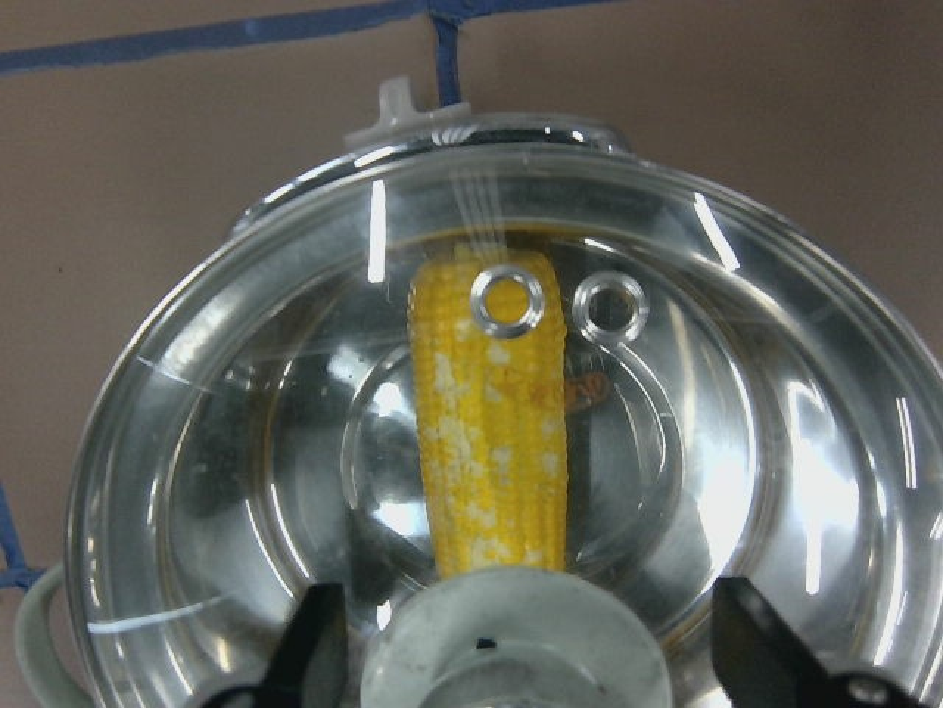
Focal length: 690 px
depth of the corn: 8.1 inches.
the corn horizontal offset from tool tip: Left: 0.3 inches.
